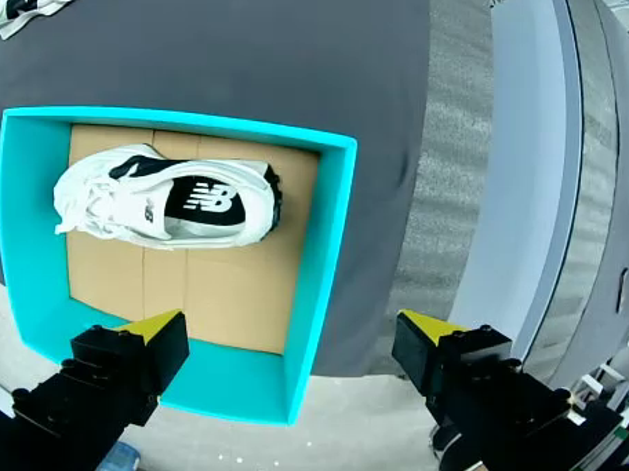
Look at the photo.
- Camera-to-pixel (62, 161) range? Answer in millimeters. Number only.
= 282
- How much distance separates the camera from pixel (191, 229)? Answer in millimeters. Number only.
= 291
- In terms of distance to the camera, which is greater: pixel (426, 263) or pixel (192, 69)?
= pixel (426, 263)
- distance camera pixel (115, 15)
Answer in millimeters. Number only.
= 251
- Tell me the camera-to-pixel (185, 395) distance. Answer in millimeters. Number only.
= 274
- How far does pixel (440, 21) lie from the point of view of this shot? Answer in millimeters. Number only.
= 313
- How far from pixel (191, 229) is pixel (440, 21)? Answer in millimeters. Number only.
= 444
